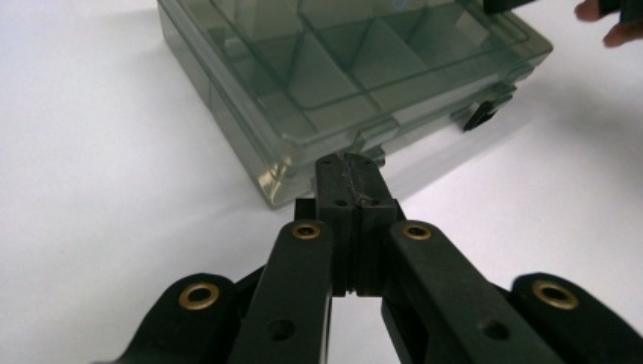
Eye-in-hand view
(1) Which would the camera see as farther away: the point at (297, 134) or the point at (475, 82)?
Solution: The point at (475, 82) is farther.
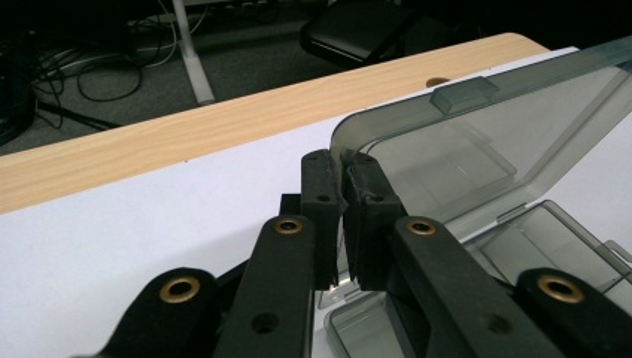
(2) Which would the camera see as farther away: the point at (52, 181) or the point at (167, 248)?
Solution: The point at (52, 181) is farther.
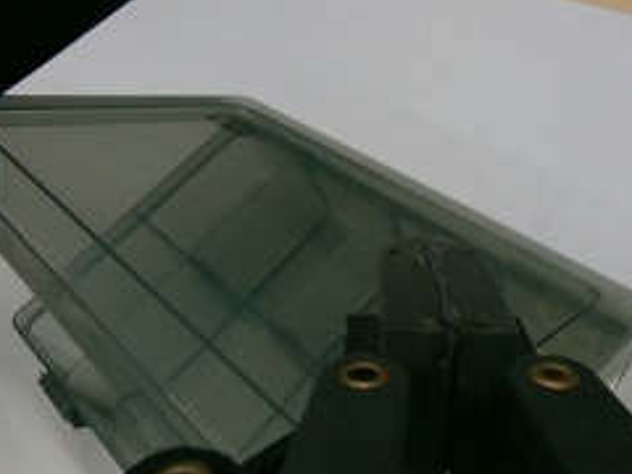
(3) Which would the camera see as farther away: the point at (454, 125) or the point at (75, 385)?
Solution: The point at (454, 125) is farther.
